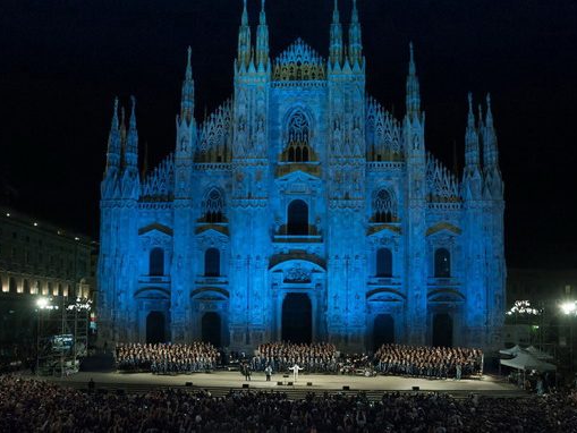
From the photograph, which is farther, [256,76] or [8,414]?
[256,76]

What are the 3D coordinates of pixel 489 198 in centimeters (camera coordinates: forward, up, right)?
(5476, 135, 1536)

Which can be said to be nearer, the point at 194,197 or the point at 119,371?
the point at 119,371

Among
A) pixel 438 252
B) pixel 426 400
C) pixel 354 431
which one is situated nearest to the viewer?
pixel 354 431

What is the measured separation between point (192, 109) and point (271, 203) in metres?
9.80

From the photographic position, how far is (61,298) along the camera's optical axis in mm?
49878

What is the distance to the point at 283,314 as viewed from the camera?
55.9 meters

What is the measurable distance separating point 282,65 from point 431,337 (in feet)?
80.1

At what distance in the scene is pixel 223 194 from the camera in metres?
56.6

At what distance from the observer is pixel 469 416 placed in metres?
22.6

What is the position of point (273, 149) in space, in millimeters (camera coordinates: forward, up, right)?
(57018, 5360, -1169)

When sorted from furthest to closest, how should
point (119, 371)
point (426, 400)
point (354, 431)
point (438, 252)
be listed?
point (438, 252)
point (119, 371)
point (426, 400)
point (354, 431)

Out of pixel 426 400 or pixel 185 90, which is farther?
pixel 185 90

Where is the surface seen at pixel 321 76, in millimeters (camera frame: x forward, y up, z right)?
(57160, 11160, 2622)

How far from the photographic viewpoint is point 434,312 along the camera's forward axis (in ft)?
181

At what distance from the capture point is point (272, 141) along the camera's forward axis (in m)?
57.1

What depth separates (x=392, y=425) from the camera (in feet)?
69.1

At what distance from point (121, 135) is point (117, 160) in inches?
88.1

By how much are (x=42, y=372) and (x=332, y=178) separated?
81.0 ft

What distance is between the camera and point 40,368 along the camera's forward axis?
146 ft

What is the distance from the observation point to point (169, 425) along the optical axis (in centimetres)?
2057

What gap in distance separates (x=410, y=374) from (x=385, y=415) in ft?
76.7

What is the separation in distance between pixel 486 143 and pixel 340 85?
1239cm
